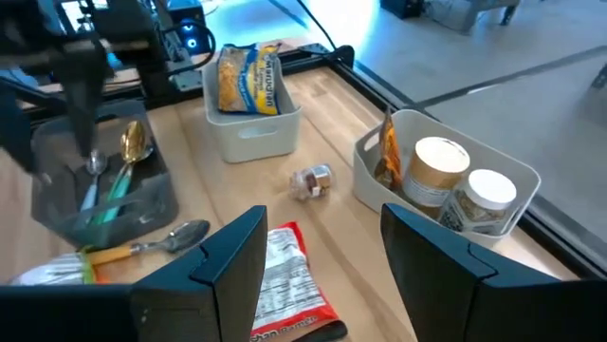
[request] With the picture turned half a revolution, where would the gripper lie relative to the metal spoon at (186, 236), left or right?
[reply] left
[request] With x set to the red-topped food packet at (296, 314)'s center column, would img[:, x:] contain the metal spoon at (186, 236)'s center?
[reply] no
